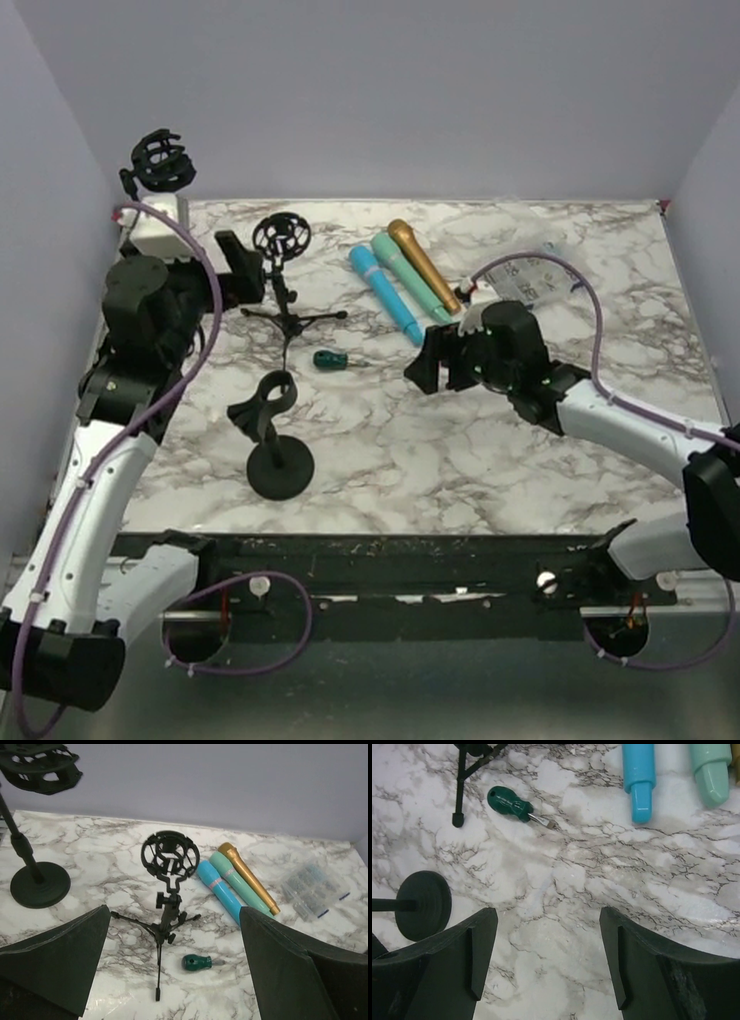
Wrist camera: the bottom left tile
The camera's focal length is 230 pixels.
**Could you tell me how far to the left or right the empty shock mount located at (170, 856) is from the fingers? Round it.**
Left by 2 cm

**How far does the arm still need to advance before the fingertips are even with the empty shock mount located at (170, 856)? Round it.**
19 cm

